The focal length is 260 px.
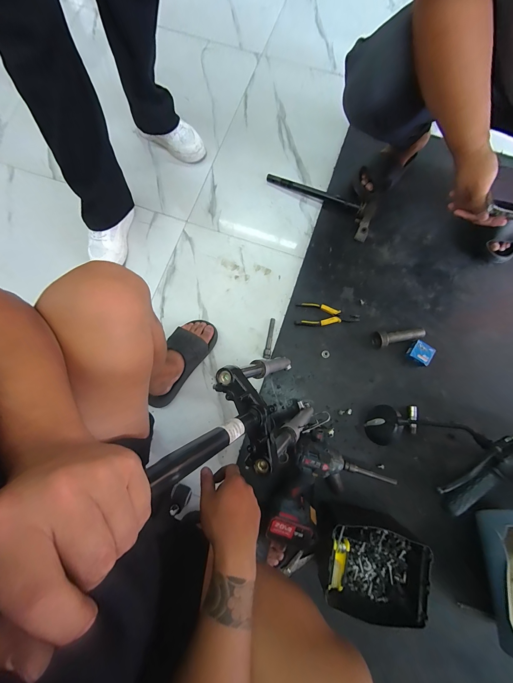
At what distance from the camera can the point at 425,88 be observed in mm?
469

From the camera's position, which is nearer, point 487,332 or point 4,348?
point 4,348

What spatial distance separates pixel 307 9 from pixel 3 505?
1.89 meters

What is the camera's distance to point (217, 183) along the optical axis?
0.96 metres

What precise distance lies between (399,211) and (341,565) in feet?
3.48

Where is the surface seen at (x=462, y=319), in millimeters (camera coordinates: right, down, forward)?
(647, -68, 832)

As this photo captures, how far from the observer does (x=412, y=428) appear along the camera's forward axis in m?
0.77

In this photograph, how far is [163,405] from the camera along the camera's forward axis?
0.79 meters

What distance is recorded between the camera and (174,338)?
30.87 inches

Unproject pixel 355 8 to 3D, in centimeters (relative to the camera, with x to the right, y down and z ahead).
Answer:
(42.5, -143.6, 113.8)

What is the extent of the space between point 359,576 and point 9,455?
78.3 centimetres

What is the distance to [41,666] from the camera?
126 mm

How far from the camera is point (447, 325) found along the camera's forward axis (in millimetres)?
837

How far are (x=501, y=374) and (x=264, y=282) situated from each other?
767mm

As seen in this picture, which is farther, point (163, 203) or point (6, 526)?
point (163, 203)

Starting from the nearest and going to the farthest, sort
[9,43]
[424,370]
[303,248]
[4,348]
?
[4,348]
[9,43]
[424,370]
[303,248]

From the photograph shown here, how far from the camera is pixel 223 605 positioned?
1.005 ft

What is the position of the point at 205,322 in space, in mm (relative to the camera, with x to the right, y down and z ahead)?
(-158, -59, 817)

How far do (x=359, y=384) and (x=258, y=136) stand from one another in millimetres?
977

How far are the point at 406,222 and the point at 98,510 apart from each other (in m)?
1.10

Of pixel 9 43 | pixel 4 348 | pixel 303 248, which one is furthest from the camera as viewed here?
pixel 303 248

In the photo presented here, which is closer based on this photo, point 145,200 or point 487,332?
point 487,332

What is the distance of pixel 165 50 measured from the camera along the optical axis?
100.3 centimetres
